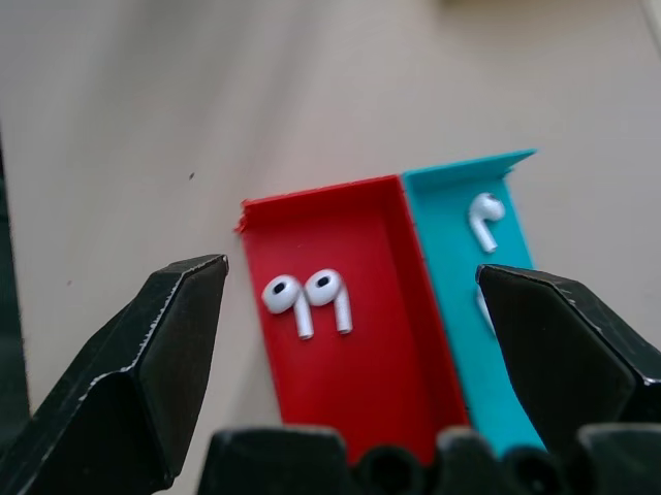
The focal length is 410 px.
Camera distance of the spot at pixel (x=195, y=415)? 0.078 m
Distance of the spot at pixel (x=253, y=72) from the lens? 0.214 m
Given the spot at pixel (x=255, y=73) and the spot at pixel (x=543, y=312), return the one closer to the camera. the spot at pixel (x=543, y=312)
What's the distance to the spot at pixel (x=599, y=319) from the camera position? 0.067 m
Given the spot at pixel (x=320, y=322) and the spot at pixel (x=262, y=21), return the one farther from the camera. the spot at pixel (x=262, y=21)
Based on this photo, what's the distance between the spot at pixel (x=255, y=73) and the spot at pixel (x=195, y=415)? 0.184 m
